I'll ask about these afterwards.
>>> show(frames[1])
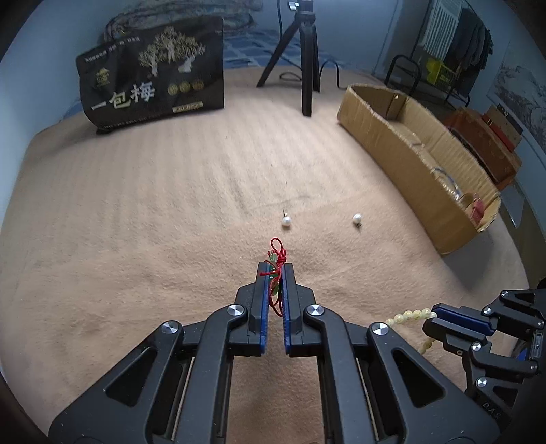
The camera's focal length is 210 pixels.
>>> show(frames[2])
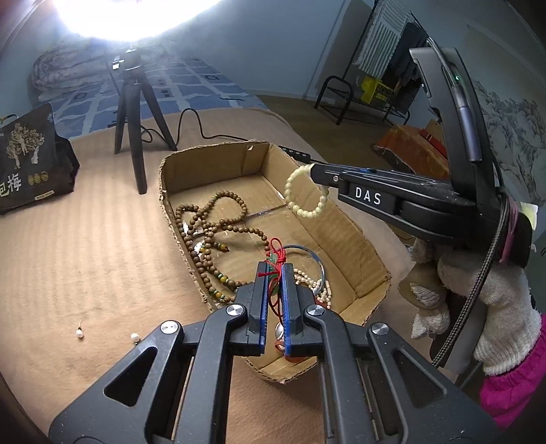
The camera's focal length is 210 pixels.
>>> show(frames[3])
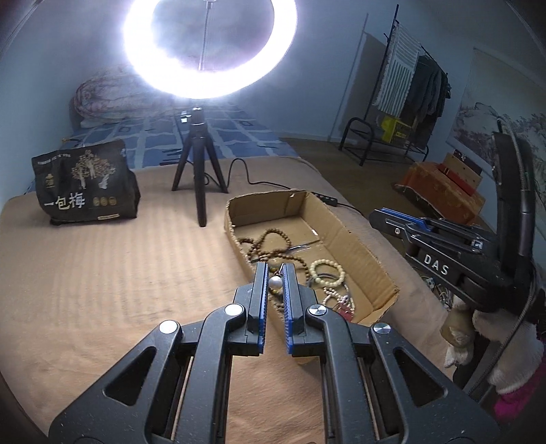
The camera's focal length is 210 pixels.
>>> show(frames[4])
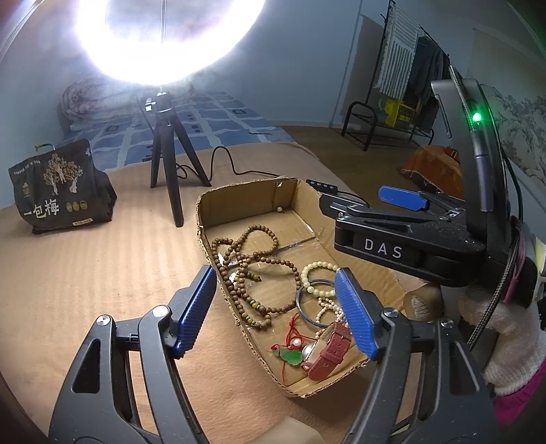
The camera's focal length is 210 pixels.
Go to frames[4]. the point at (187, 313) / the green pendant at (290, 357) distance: 155 mm
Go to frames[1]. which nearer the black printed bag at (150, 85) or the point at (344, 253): the point at (344, 253)
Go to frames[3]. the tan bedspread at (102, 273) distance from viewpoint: 230 mm
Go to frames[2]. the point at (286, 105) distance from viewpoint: 1626 mm
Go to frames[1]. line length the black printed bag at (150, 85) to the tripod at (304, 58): 234 mm
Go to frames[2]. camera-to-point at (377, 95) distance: 1674 mm
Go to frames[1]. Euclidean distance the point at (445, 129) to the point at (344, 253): 305 mm
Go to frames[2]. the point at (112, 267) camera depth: 179 mm
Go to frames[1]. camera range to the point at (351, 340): 66 mm
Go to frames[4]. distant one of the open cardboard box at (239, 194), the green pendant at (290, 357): the open cardboard box
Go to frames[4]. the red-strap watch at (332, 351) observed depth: 143 mm
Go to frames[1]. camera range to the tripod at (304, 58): 256 mm
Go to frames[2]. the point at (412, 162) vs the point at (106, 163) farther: the point at (412, 162)
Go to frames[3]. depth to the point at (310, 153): 1715 mm
